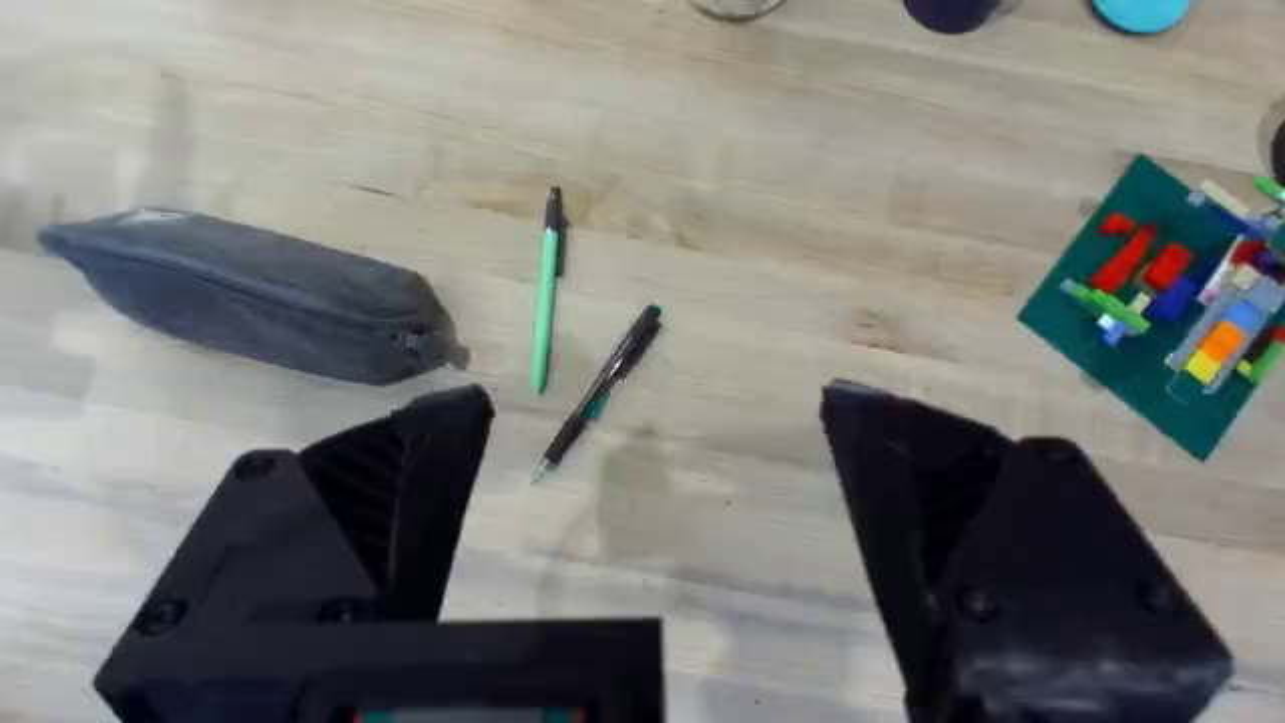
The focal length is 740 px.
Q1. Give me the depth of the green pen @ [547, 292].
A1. 20.0 inches

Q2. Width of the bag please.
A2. 3.3 inches

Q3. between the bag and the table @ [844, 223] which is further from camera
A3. the table

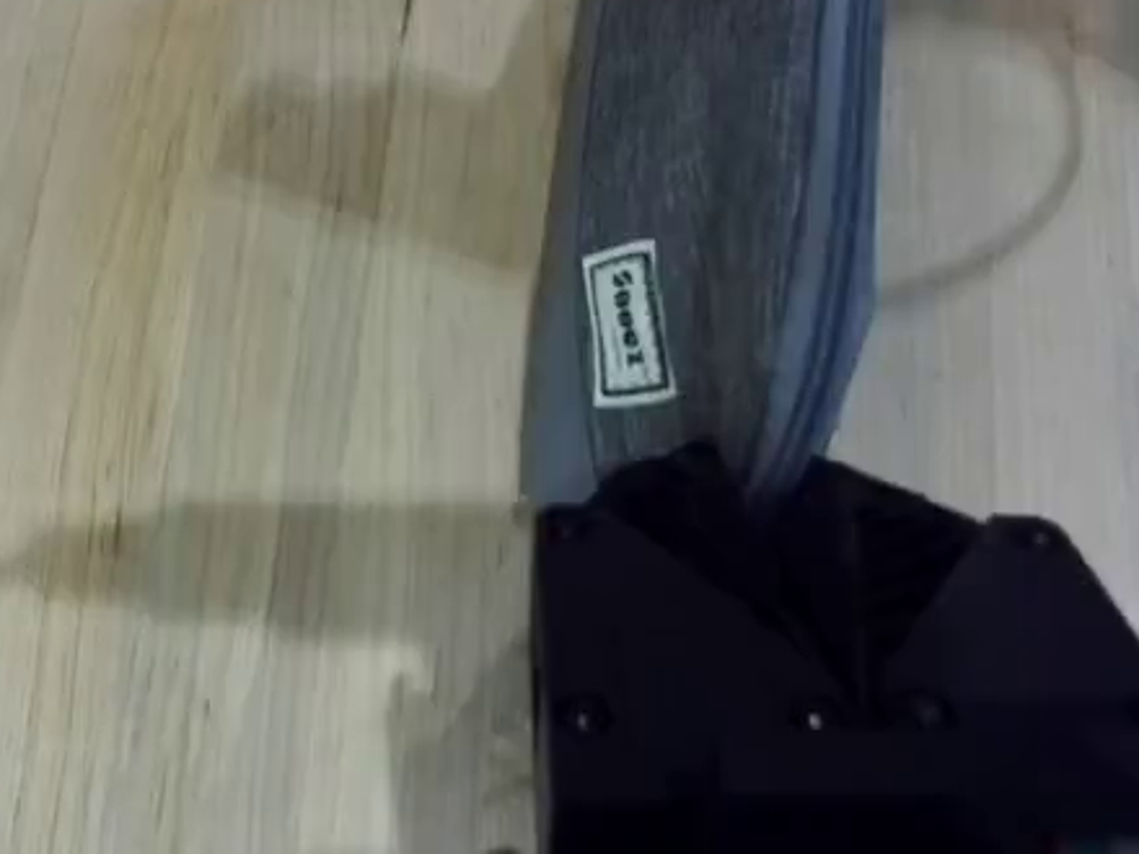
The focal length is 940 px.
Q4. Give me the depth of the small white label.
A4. 8.4 inches

